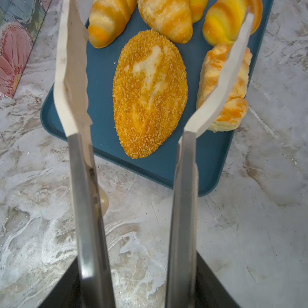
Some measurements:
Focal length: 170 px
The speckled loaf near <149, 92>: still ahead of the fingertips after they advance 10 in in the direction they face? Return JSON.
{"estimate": false}
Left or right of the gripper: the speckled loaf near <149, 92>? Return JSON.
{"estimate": "right"}
